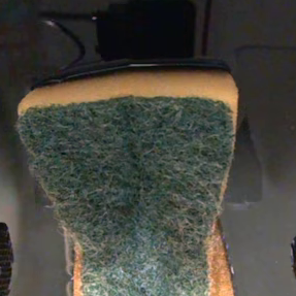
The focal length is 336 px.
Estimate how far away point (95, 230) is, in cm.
8.1
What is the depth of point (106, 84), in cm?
7.2
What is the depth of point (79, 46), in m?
0.097
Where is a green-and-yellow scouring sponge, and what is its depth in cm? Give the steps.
Position in the image: (129, 175)
Edge pixels: (41, 185), (225, 185)
Span in the image = 225 - 41 = 184 px
Real span ≈ 4.2 cm
Distance from the camera = focal length * real span / span in the image = 336 * 4.2 / 184 = 7.7 cm
